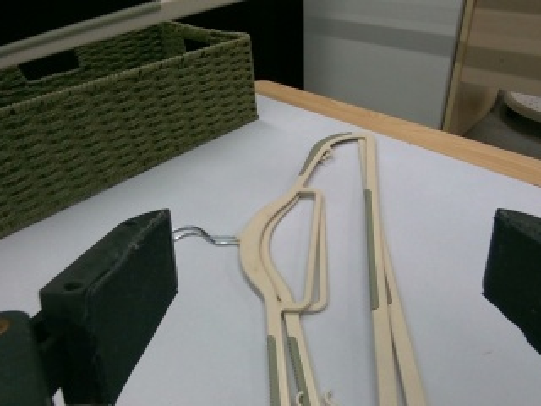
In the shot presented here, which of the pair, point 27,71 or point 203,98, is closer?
point 203,98

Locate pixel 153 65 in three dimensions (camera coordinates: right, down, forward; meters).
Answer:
(-0.133, -0.157, 0.428)

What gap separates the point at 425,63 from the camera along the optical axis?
1395mm

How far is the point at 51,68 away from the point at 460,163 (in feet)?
2.021

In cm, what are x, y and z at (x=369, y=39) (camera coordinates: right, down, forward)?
(41.1, -67.7, 149.3)

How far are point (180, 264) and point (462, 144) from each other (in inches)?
15.68

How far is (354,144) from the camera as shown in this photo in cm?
47.7

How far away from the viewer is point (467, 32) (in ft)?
4.148

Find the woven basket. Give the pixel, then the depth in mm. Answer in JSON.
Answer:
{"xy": [92, 109], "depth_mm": 403}

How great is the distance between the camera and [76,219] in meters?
0.410

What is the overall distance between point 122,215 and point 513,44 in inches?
54.03

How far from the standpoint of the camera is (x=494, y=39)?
48.02 inches

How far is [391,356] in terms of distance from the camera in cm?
24.3

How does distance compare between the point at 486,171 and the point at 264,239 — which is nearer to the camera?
the point at 264,239

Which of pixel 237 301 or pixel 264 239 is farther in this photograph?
pixel 264 239

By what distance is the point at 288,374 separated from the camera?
0.244 m

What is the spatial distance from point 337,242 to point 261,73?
1.330 meters

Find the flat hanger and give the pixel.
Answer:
(374,235)

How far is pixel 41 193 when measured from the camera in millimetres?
403
